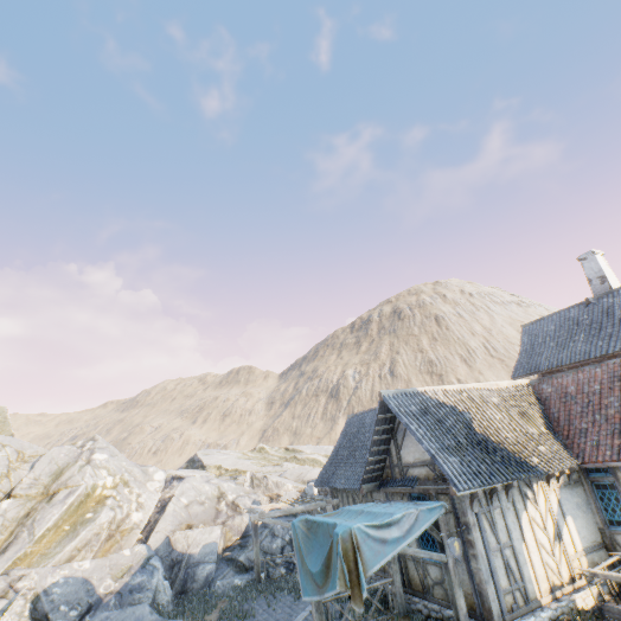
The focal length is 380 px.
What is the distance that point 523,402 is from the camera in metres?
14.9

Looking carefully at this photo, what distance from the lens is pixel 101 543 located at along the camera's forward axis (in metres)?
18.3

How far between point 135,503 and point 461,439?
16.9 metres

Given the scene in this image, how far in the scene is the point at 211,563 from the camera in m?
18.7

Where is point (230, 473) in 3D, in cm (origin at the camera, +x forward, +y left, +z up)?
(3196, 640, -1312)

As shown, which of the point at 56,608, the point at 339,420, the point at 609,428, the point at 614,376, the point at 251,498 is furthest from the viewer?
the point at 339,420

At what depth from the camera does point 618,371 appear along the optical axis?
42.9 ft

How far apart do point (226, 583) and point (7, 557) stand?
28.8ft

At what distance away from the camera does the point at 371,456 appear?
13.9m

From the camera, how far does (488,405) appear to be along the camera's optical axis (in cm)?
1407

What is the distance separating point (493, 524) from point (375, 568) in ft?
12.1

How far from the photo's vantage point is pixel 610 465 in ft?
37.7

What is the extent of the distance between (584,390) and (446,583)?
821cm

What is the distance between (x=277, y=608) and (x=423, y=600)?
5.56m

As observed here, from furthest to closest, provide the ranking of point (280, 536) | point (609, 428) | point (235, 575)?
1. point (280, 536)
2. point (235, 575)
3. point (609, 428)

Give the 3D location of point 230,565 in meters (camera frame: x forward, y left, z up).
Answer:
(18.73, 3.68, -11.87)

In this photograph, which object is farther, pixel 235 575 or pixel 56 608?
pixel 235 575

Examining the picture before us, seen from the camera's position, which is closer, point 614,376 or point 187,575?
point 614,376

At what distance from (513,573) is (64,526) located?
1841 cm

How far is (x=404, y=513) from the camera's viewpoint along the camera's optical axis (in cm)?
1026

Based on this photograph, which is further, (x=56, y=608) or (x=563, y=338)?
(x=563, y=338)

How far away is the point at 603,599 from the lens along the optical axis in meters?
10.1

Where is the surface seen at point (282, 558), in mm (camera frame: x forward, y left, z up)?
(17669, 1180, -10944)
